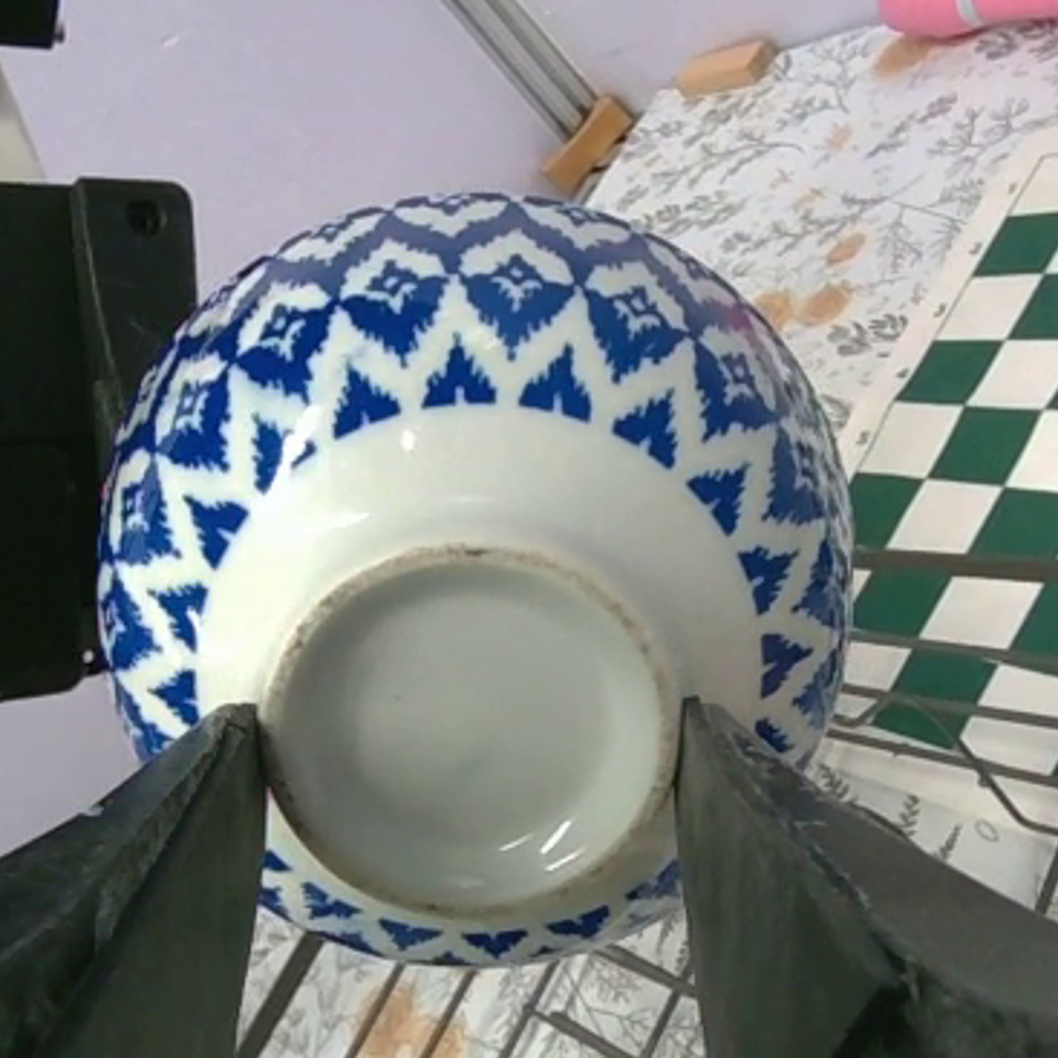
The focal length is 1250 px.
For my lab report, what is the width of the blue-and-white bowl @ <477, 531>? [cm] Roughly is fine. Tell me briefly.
To fit around the blue-and-white bowl @ <477, 531>, the fingers should spread 10 cm.
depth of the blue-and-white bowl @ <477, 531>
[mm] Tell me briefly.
The estimated depth of the blue-and-white bowl @ <477, 531> from the camera is 139 mm.
